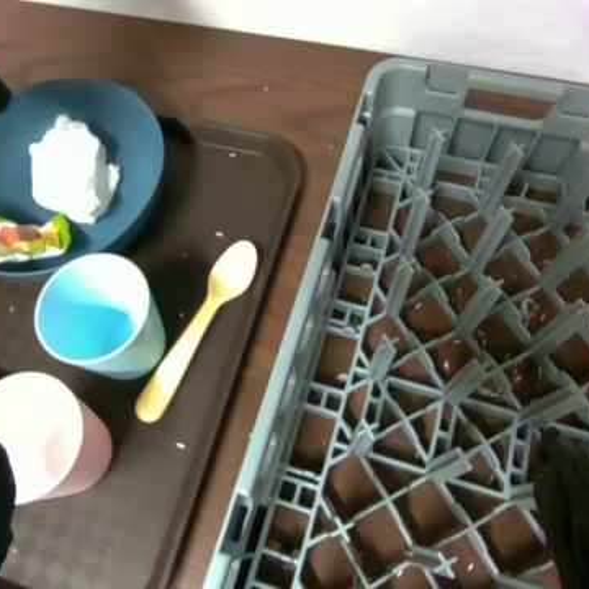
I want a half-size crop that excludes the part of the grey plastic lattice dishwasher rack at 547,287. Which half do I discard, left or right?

right

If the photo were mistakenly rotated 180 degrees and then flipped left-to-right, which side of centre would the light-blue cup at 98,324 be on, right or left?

left

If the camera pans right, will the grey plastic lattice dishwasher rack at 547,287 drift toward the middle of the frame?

yes

